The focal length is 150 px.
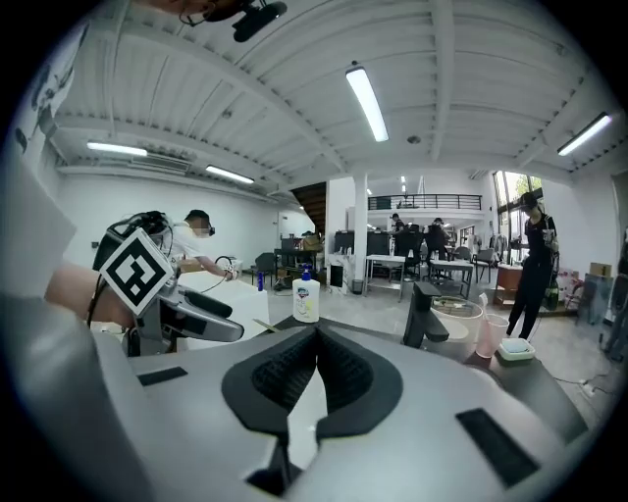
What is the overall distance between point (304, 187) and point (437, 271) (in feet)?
14.395

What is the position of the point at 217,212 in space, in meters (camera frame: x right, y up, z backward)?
(-3.247, 1.302, -4.256)

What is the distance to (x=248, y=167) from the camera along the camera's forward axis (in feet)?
10.251

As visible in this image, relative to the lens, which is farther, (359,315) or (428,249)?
(428,249)

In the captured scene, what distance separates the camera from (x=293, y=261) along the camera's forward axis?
4395 mm

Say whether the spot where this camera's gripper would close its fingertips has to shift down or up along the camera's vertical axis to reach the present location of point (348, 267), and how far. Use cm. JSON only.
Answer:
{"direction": "down", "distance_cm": 25.8}

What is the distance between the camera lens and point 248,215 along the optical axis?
5.197 metres

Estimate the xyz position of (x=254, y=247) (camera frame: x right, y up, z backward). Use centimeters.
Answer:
(-241.1, 17.2, -553.1)

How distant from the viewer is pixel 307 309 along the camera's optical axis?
1.558 ft

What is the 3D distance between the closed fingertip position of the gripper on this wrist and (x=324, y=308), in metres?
2.558

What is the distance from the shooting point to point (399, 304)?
96.89 inches

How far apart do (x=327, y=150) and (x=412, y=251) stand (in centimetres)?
265.5

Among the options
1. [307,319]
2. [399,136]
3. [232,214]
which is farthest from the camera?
[232,214]

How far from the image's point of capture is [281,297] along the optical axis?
2973mm

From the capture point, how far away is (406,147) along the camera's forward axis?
92.08 inches

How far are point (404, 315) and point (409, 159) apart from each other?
10.260 feet

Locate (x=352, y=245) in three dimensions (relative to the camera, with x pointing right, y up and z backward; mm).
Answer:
(895, 158, -3615)

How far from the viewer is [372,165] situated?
3.016 metres

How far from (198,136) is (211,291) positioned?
291.4cm

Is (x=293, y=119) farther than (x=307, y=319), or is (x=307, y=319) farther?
(x=293, y=119)

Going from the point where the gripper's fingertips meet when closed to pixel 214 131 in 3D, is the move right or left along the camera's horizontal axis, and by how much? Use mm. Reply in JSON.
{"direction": "left", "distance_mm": 1851}

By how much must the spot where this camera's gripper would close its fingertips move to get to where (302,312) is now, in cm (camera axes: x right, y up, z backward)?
(-4.0, -15.2, -37.5)

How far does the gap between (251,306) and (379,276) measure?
3.010 m

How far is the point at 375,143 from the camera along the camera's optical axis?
2.415 metres

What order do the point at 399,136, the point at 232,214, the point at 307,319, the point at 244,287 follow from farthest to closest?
the point at 232,214 > the point at 399,136 > the point at 244,287 > the point at 307,319

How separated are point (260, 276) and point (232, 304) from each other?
371 millimetres

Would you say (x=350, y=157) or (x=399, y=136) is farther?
(x=350, y=157)
